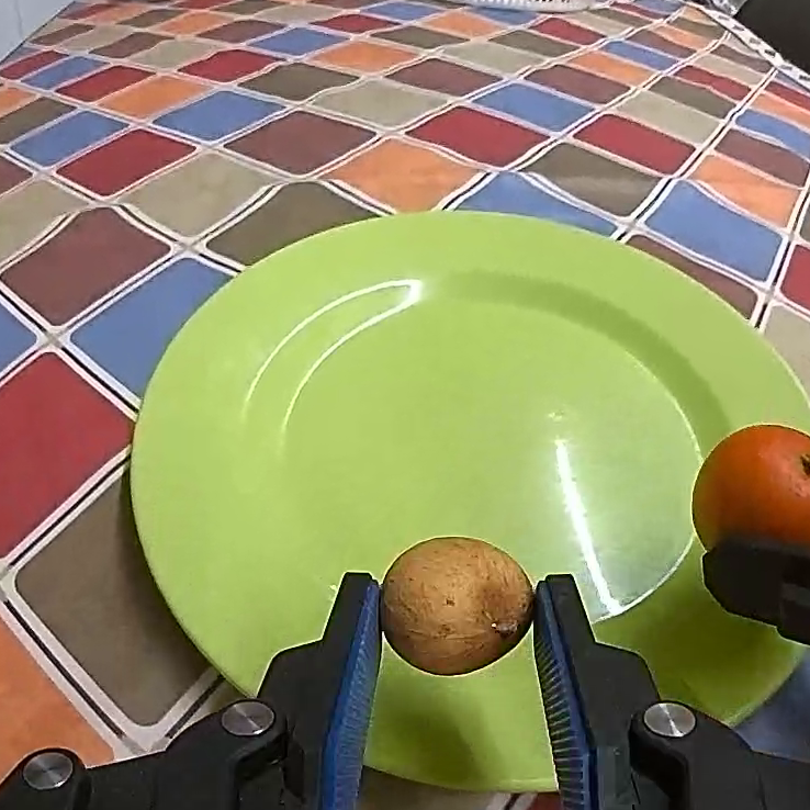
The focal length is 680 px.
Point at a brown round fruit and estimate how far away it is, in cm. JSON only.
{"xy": [457, 605], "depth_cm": 11.0}
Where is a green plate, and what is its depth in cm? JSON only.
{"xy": [443, 380], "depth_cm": 22.8}
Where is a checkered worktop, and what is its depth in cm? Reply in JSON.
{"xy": [26, 292], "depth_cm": 25.3}
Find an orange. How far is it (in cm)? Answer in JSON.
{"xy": [773, 486], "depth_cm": 13.7}
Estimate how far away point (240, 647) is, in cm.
14.4
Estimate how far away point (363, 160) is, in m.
0.344
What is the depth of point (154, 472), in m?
0.174
